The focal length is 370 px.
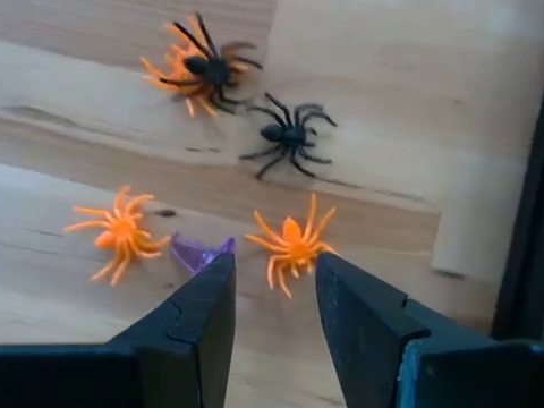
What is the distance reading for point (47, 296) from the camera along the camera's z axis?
0.410 ft

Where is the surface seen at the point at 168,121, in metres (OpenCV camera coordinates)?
(-0.037, -0.029, 0.129)

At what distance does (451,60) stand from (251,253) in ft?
0.328

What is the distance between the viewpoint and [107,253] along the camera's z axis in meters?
0.127

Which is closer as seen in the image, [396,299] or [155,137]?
[396,299]

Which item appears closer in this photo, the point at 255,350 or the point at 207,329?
the point at 207,329

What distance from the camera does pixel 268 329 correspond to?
0.131 meters

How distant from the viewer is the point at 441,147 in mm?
136

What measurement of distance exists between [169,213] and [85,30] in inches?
2.87

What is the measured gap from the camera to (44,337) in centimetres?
12.5

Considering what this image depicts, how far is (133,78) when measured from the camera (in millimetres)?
128

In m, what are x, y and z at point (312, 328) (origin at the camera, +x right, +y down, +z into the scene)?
(0.014, 0.044, 0.132)

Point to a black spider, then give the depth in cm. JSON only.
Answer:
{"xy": [287, 134], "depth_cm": 13.1}

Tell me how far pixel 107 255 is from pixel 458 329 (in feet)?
0.360

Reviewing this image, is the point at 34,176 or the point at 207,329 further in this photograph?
the point at 34,176

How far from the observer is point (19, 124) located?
12.5 cm

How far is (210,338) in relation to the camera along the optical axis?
0.065m
